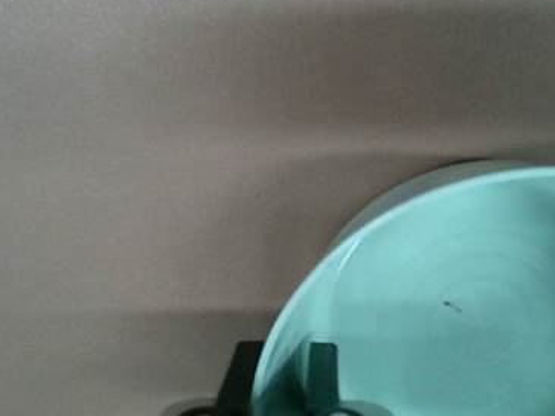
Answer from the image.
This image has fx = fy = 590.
From the camera, how far is the spot at pixel <6, 272> (cm)? Leave out the unit.
17.1
What's the distance from my viewpoint to the spot at pixel <456, 188> (cm)? Leave out the unit.
11.9
how far the spot at pixel <121, 32> from the spot at pixel <6, 272>
(Unit: cm) Leave out the unit.
7.6
Between the spot at pixel <456, 188> and the spot at pixel <95, 256>, how far is it (cm)? Leave out the unit.
10.1
what depth is the spot at pixel <121, 32> at
(Unit: cm) Leave out the unit.
14.5
